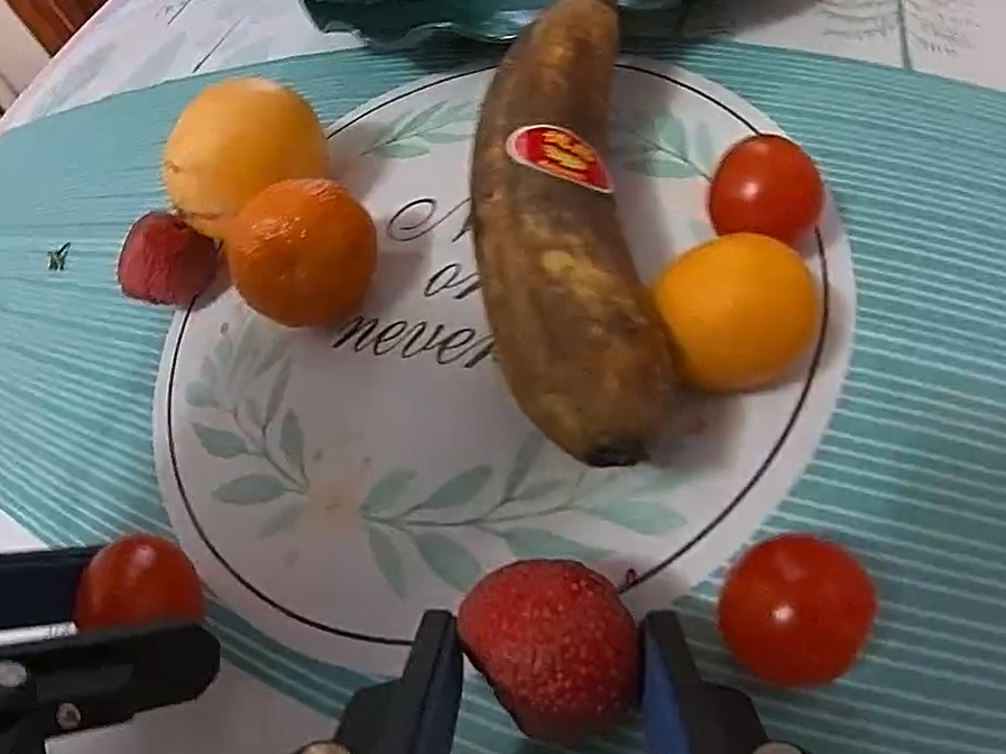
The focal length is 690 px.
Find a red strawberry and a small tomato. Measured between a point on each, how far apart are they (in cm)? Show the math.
Red strawberry: pixel (551, 668), depth ≈ 10.2 cm
Small tomato: pixel (793, 607), depth ≈ 10.4 cm
Gap across the image ≈ 4.0 cm
Depth gap = 10.4 - 10.2 = 0.2 cm
Total distance = sqrt(gap across the image^2 + depth gap^2) = sqrt(4.0^2 + 0.2^2) = 4.0 cm
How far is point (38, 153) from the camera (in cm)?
32.1
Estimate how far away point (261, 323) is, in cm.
19.0
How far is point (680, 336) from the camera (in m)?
0.128
